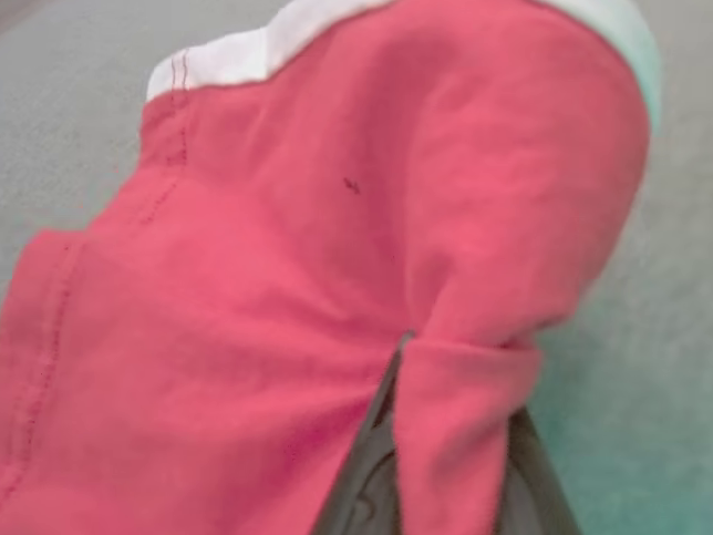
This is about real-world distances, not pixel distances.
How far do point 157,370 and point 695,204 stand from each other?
0.148 metres

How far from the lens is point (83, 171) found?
265 mm

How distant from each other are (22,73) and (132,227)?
302 mm

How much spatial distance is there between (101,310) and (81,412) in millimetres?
23

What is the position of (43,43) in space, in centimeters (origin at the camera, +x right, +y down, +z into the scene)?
(-21.2, -15.3, 41.1)

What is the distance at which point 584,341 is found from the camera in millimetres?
133

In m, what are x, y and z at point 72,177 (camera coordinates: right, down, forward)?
(-0.125, -0.040, 0.266)

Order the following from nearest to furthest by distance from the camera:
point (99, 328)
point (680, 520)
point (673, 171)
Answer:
point (680, 520) → point (99, 328) → point (673, 171)

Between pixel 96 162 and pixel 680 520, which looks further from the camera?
pixel 96 162

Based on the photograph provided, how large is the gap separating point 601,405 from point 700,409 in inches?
0.86

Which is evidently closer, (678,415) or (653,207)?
(678,415)

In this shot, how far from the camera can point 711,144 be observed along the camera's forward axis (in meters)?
0.160

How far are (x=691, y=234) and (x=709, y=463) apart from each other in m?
0.065

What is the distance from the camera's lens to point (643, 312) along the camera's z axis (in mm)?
132

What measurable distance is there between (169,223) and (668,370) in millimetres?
129

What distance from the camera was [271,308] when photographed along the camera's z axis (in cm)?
12.2

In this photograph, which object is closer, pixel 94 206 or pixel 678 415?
pixel 678 415

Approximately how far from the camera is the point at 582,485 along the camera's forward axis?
11.3 cm

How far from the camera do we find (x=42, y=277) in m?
0.143

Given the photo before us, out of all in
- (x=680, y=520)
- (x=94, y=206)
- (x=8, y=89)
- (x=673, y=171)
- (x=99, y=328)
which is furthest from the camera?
(x=8, y=89)

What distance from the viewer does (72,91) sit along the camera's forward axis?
334mm

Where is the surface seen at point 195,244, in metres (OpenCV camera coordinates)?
(-0.038, -0.005, 0.139)

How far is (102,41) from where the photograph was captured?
37.9 centimetres
